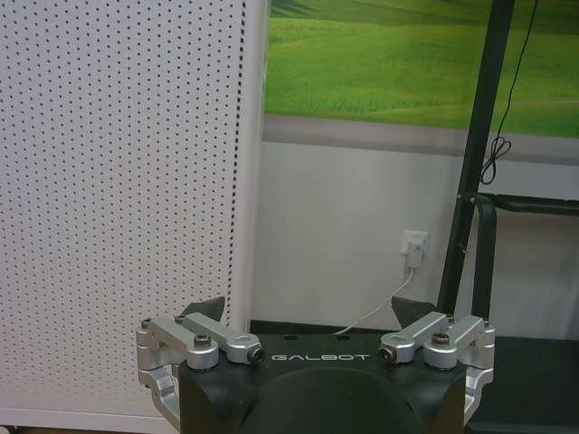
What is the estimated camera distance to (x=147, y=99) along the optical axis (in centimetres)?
62.1

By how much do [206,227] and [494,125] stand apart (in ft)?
3.260

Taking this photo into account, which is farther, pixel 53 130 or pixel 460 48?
pixel 460 48

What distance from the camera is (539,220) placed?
1.205 meters

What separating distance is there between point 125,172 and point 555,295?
143.6 centimetres

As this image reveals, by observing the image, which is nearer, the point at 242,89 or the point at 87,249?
the point at 242,89

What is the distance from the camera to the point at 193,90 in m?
0.619

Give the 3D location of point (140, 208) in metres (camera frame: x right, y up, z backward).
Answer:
(-0.281, 0.027, -0.663)

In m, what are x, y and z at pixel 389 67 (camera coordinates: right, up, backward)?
(0.307, 0.485, -1.104)

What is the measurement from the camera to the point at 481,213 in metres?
0.945

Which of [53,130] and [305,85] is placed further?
[305,85]

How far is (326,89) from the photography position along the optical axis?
1.119 metres

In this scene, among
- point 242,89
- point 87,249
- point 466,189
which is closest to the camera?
point 242,89

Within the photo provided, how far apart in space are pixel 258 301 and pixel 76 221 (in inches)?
28.49

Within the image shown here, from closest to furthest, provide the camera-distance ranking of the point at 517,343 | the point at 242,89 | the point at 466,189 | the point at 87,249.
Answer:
the point at 242,89, the point at 87,249, the point at 466,189, the point at 517,343

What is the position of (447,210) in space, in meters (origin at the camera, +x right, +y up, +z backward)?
(0.529, 0.042, -1.200)

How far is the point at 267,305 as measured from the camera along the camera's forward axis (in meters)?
1.283

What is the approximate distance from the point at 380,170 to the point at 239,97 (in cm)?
67.2

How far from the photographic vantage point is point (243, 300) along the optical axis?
2.449ft

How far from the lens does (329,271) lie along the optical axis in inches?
49.31

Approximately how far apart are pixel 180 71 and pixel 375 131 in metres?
0.709

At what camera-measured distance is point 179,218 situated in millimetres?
667

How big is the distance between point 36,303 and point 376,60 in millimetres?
1096
